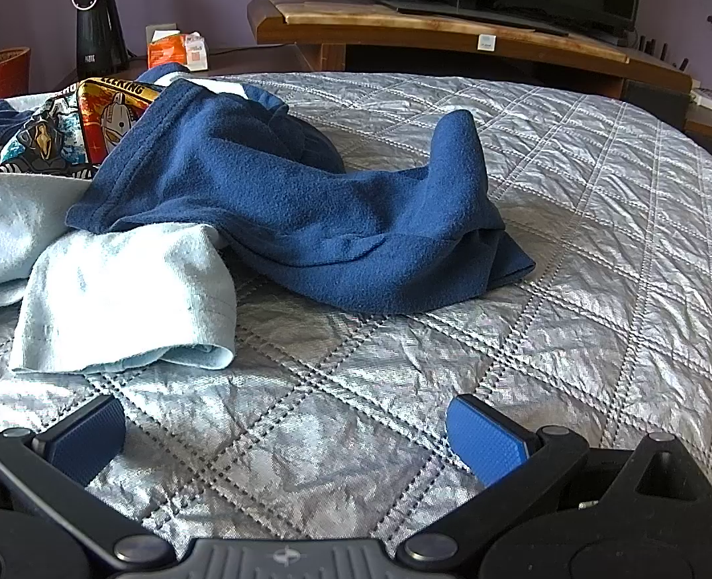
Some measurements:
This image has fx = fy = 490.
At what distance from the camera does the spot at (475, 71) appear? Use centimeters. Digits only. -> 82.2
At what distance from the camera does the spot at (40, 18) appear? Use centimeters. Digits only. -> 85.1
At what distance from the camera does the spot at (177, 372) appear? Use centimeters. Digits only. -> 17.0
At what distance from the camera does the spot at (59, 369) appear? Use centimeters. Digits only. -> 15.4
